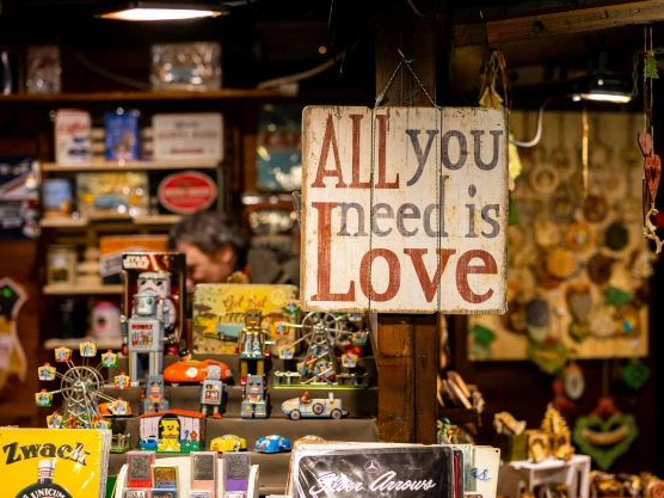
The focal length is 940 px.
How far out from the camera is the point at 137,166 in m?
6.17

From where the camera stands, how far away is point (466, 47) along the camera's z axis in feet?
12.0

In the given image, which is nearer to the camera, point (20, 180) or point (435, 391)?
point (435, 391)

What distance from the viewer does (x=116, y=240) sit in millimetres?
6199

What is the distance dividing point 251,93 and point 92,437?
3.23m

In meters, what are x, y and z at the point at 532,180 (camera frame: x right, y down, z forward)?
(1.34, -0.46, 6.25)

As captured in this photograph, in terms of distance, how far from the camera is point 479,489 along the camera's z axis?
3.39 metres

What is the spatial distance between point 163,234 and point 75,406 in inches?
106

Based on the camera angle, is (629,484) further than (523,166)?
No

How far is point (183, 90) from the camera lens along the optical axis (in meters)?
6.15

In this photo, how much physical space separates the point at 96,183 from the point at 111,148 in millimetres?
255

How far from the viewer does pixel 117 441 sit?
12.5 ft

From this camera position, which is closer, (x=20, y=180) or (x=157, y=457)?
(x=157, y=457)

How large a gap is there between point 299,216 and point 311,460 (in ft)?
3.02

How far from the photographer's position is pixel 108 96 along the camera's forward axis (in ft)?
20.2

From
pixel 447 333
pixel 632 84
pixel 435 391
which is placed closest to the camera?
pixel 435 391

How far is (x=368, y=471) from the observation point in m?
3.11

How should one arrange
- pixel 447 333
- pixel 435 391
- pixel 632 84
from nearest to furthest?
pixel 435 391 → pixel 632 84 → pixel 447 333

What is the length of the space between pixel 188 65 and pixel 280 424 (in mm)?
3163

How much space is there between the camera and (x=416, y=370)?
10.8ft

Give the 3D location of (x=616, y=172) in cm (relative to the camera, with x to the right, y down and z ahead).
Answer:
(192, -52, 626)

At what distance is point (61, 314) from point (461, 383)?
9.67 feet

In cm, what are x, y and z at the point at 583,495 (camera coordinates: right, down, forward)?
(138, 135, 509)
